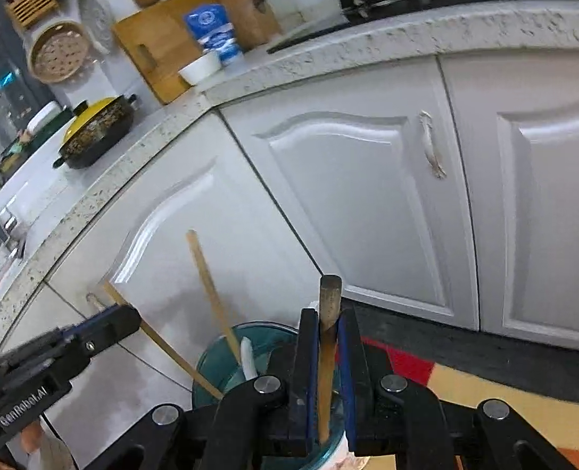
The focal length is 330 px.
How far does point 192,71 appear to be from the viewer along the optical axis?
0.73m

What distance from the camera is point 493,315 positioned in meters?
0.62

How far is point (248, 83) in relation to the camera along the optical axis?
0.50 meters

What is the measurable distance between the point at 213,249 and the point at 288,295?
0.906 feet

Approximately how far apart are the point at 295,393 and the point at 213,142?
0.63 m

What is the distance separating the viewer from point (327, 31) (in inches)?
17.11

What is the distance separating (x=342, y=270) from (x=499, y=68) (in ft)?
2.19

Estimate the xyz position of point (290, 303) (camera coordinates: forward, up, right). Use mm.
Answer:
(876, -186, 2)

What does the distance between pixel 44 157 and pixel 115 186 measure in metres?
0.61

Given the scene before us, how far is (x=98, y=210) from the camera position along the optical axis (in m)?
0.47

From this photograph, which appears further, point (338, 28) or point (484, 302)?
point (484, 302)

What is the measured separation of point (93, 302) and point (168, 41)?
68.3 centimetres

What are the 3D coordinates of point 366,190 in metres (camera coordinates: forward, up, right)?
(0.572, 0.081, 0.137)

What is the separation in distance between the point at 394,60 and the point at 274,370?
388 mm

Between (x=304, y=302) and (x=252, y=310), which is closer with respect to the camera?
(x=252, y=310)

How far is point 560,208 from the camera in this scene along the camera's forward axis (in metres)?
0.34

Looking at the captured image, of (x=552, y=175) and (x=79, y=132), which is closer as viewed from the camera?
(x=552, y=175)

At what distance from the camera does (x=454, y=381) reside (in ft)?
0.87

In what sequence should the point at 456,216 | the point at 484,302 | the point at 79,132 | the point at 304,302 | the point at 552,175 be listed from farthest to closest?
the point at 304,302 > the point at 79,132 > the point at 484,302 > the point at 456,216 > the point at 552,175

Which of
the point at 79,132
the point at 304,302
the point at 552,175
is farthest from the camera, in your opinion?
the point at 304,302

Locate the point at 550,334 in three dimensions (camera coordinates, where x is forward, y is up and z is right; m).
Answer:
(0.527, -0.223, 0.567)

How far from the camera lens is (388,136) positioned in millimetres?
453

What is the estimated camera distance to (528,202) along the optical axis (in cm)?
37.5
